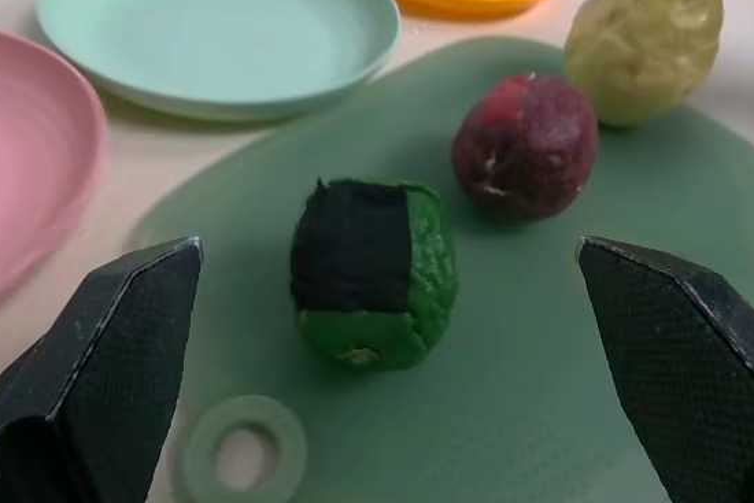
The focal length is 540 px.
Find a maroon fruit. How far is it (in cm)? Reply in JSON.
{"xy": [525, 144], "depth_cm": 19.4}
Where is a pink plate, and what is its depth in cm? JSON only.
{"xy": [4, 125], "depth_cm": 22.6}
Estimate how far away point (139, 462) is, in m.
0.072
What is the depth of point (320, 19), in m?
0.335
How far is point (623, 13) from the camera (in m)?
0.250
